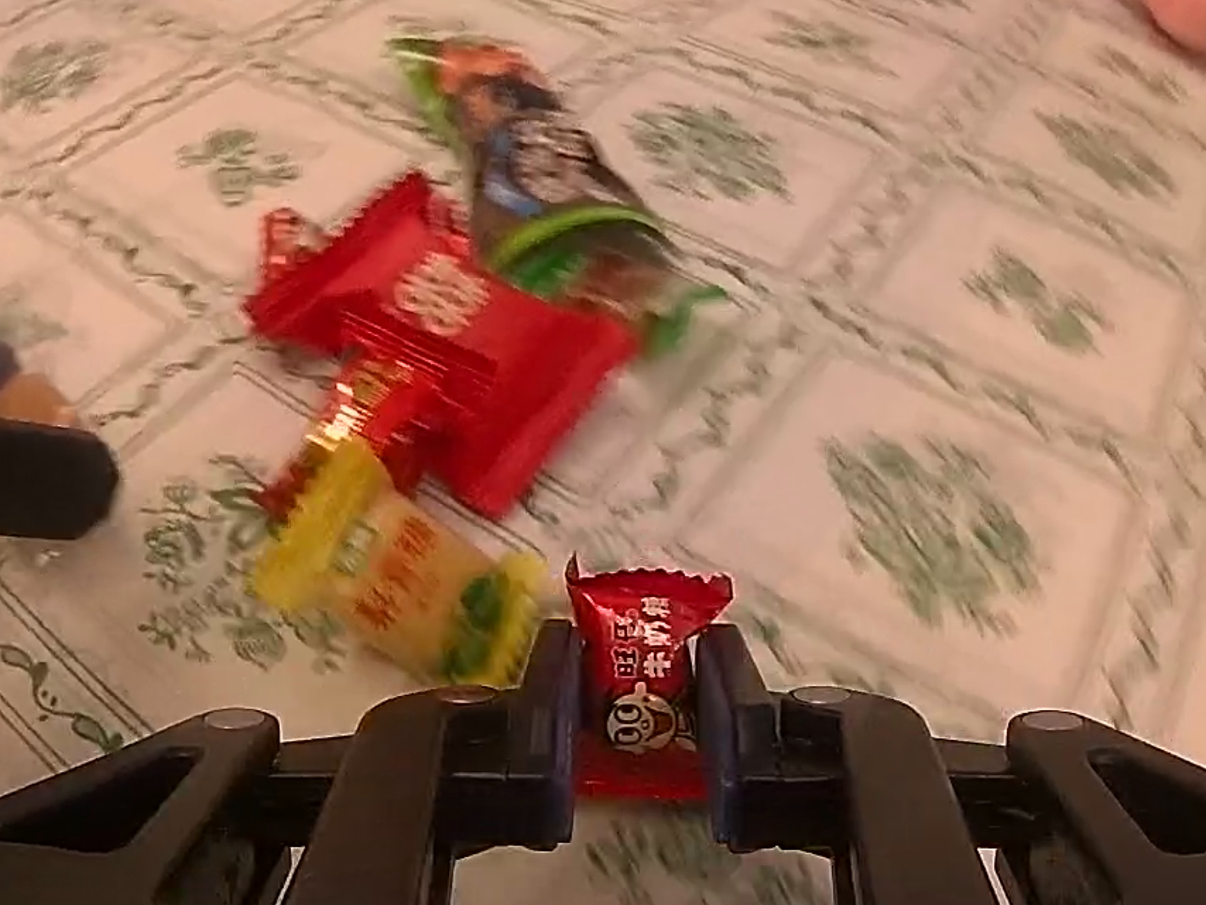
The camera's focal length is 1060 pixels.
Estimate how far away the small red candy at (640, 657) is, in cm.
14.5
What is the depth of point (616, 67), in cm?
32.0
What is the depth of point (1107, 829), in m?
0.068
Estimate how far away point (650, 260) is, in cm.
23.3
